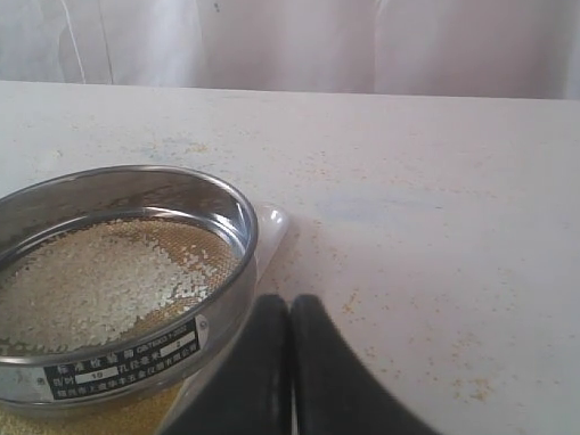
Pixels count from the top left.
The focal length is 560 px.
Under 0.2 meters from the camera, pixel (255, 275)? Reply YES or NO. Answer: NO
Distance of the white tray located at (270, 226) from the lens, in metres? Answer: ~0.469 meters
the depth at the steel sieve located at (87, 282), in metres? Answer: ~0.407 meters
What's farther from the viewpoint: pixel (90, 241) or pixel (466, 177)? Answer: pixel (466, 177)
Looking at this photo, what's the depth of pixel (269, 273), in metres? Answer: ~0.420 meters
